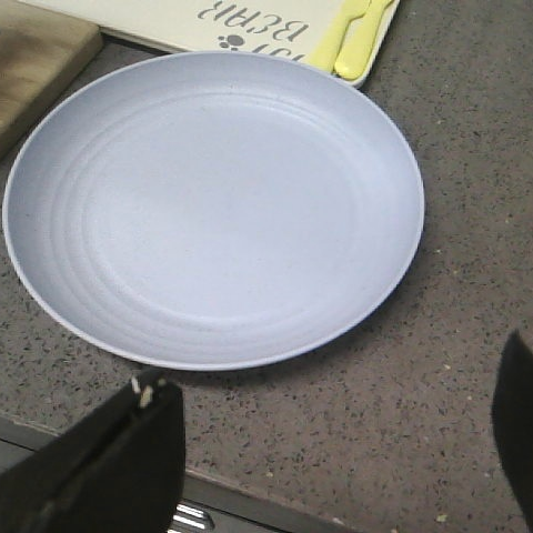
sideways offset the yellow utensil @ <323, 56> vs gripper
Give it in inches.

0.2 in left

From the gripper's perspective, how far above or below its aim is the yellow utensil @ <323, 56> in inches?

2.6 in up

